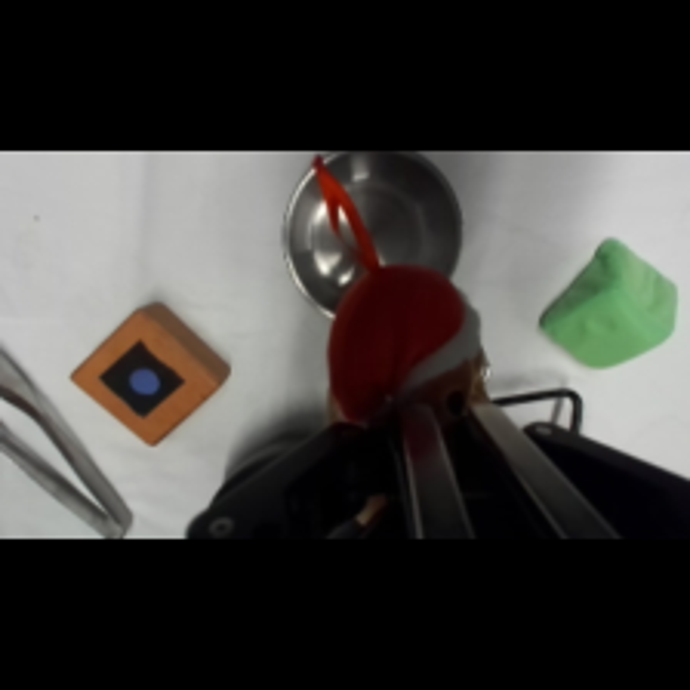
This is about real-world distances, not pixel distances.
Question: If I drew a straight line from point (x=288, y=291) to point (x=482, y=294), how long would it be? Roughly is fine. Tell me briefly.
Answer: Somewhere around 0.18 m.

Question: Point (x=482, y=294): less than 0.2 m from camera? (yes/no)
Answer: no

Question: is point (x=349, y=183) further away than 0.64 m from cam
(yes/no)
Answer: no

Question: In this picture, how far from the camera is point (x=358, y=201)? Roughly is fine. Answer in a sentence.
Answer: Point (x=358, y=201) sits about 0.30 m away.

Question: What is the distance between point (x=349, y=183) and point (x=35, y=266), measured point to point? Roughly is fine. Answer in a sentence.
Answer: I get 0.27 m.

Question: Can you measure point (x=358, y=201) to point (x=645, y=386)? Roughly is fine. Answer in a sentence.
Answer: It's about 0.34 m.

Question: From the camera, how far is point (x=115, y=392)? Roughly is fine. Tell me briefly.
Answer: About 0.31 m from the camera.

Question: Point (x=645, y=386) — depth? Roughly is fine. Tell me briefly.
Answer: Estimated at 0.37 m.

